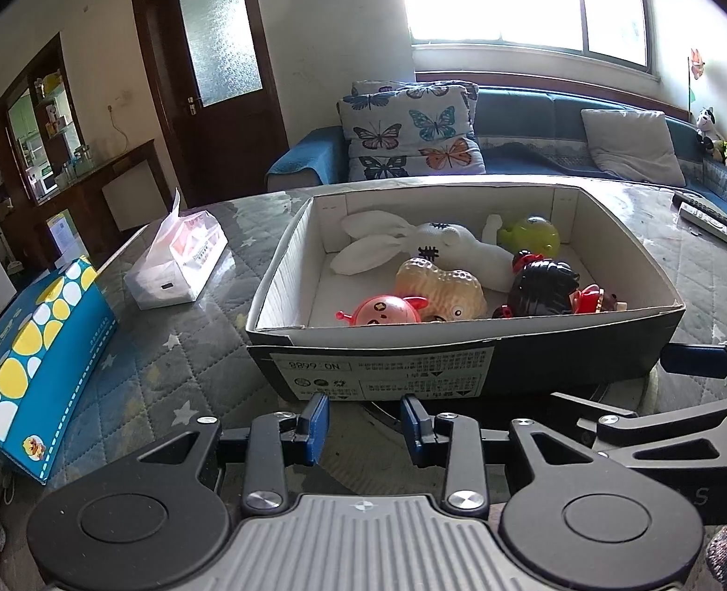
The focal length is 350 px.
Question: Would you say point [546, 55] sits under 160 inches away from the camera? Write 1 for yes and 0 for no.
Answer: 1

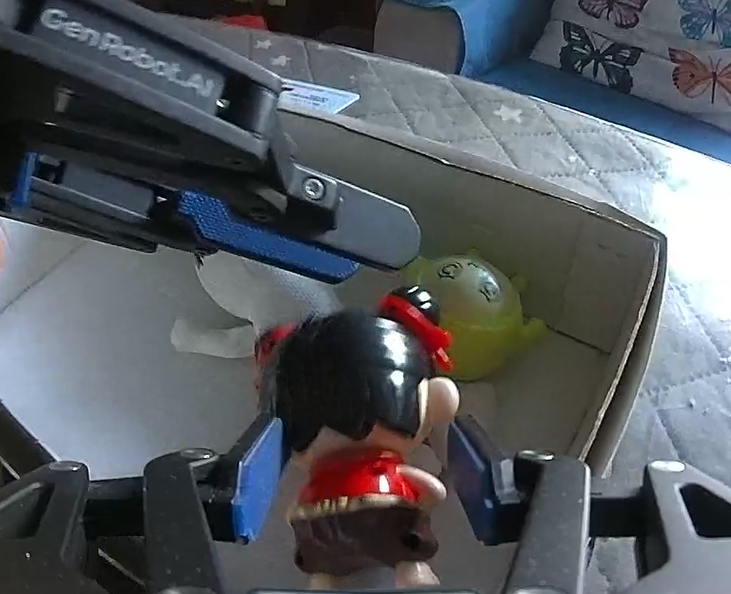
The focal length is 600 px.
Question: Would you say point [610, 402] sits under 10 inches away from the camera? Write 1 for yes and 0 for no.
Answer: 1

